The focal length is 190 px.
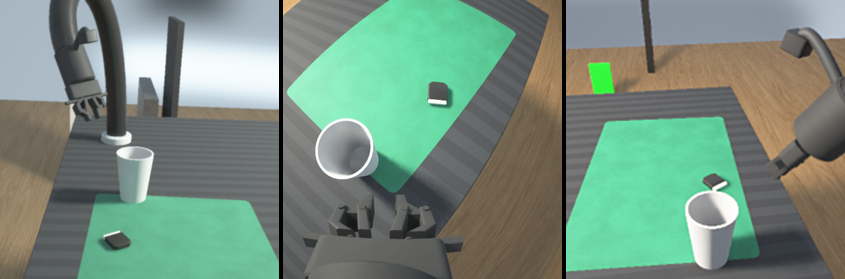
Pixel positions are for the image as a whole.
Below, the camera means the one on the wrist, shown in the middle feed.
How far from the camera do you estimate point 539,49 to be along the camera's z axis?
1588 millimetres

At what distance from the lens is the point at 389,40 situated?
404 mm

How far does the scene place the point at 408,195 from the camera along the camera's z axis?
0.321m

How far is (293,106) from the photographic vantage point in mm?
353

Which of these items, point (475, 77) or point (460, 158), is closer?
point (460, 158)

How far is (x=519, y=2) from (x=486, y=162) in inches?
22.19

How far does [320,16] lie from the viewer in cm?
43.1

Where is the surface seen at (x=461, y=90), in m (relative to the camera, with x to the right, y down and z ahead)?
(0.079, -0.097, 0.376)

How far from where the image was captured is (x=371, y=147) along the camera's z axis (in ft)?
0.757

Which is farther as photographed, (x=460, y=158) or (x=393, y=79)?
(x=393, y=79)

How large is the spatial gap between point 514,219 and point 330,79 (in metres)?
1.362

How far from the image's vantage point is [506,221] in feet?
3.844

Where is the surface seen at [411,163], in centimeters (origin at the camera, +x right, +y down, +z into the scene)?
(-1.9, 4.2, 33.5)

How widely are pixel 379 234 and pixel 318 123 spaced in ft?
0.795

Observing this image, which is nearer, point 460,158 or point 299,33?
point 460,158

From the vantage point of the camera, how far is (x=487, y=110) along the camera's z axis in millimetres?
368

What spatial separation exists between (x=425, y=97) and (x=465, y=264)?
1198 mm

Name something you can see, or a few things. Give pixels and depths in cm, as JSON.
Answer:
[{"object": "plug", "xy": [438, 93], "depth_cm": 36.0}, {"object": "cup", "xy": [346, 150], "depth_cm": 30.9}]
